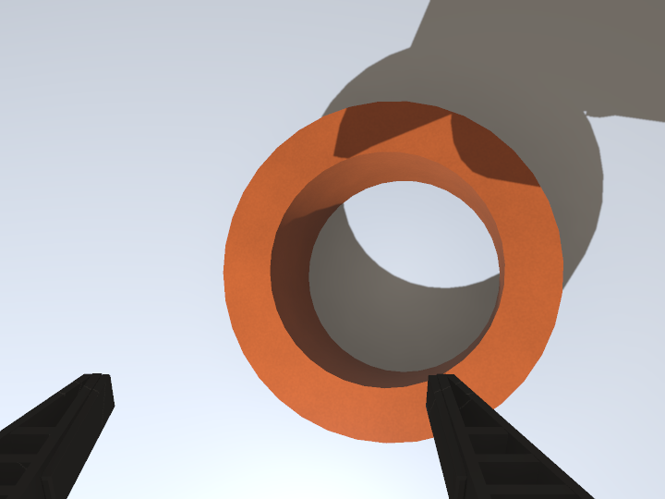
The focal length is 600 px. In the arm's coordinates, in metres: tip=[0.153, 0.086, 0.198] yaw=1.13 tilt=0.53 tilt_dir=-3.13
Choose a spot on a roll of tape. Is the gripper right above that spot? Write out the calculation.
Roll of tape: at (295, 225)
Where the gripper would land: (376, 346)
Gap right in the picture ≈ -0.024 m
Gap up in the picture ≈ 0.045 m
Picture right, in the arm's axes = (cos(yaw), sin(yaw)) = (cos(1.13), sin(1.13)) = (0.427, 0.904)
Picture up, in the arm's axes = (-sin(yaw), cos(yaw)) = (-0.904, 0.427)
Move = gap right × picture right + gap up × picture up = -0.024 × (0.427, 0.904) + 0.045 × (-0.904, 0.427) = (-0.051, -0.002) m
Target = tip + move = (0.153, 0.086) + (-0.051, -0.002) = (0.102, 0.084) m
Distance to move = √((-0.051)² + (-0.002)²) = 0.051 m
Lined up (within 0.02 m)? 0.051 ≥ 0.02, so no
